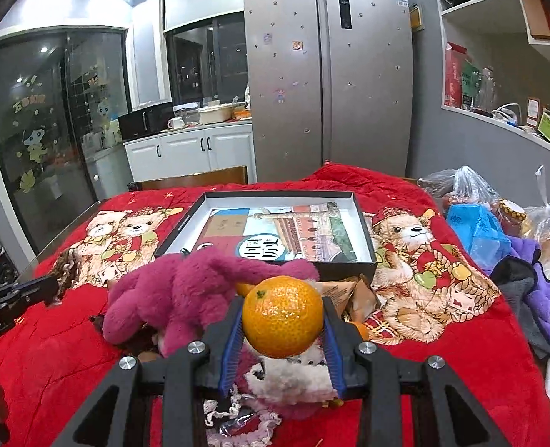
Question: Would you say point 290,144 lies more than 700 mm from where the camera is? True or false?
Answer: true

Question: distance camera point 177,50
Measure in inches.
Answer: about 69.0 in

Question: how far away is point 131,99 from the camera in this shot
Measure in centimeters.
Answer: about 186.3 cm

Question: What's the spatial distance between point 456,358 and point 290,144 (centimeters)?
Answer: about 126.3 cm

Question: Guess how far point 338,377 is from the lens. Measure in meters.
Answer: about 0.065 m

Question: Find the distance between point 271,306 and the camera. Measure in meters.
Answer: about 0.094 m

